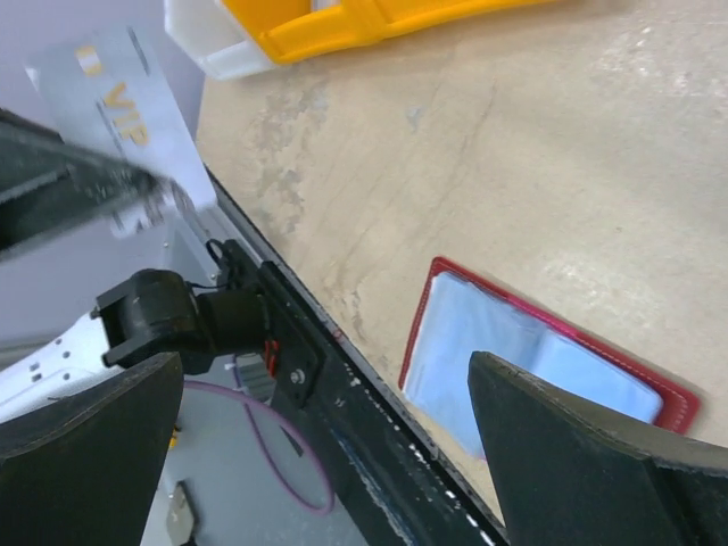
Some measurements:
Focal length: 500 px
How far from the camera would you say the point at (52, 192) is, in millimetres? Approximately 209 millimetres.
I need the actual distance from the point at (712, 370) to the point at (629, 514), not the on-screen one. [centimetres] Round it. Approximately 18 centimetres.
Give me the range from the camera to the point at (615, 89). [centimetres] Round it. Approximately 23 centimetres.
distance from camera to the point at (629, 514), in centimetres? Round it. Approximately 7 centimetres.
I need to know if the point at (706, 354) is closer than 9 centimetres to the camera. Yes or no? No.
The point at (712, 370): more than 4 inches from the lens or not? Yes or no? Yes.
